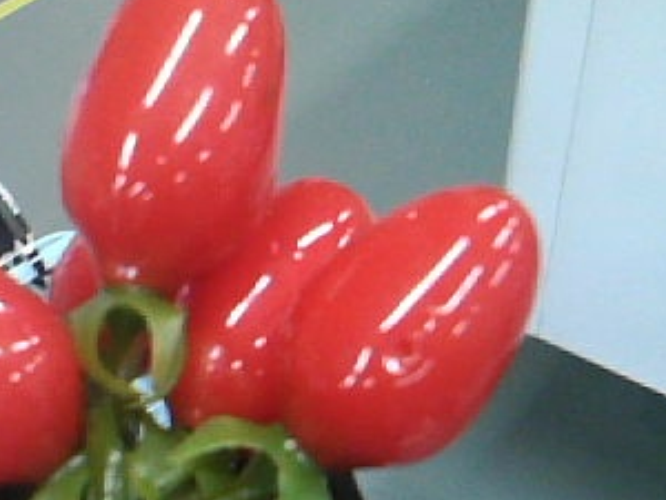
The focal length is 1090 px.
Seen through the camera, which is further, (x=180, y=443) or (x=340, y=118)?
(x=340, y=118)

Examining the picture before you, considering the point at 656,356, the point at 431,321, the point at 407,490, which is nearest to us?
the point at 431,321

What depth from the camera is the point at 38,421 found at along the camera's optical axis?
0.11 meters

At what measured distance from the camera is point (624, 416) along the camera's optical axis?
1454mm

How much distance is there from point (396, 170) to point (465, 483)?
2.174ft

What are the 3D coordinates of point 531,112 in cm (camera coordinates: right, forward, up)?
(16.4, 96.1, 11.6)

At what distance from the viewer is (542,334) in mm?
985

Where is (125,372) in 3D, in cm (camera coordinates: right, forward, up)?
(-2.2, 11.7, -1.3)

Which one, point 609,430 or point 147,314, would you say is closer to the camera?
point 147,314

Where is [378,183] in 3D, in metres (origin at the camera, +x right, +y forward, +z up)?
(0.074, 1.869, 0.112)

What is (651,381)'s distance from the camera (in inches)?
40.83

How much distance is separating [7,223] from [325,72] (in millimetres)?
1070

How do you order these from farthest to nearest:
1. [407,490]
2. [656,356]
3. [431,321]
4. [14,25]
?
[14,25] > [407,490] > [656,356] > [431,321]

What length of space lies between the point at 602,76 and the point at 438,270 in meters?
0.84

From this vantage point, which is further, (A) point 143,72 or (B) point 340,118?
(B) point 340,118

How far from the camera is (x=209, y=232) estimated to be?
0.375ft

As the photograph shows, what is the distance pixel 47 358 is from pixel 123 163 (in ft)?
0.07

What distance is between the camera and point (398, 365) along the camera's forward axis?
104 mm

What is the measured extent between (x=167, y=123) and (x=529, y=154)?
0.90 meters

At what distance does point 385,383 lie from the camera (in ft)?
0.34

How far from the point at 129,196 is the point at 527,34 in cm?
83.6

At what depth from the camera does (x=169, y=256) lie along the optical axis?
11.4 cm

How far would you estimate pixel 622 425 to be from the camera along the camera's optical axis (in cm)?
144.5
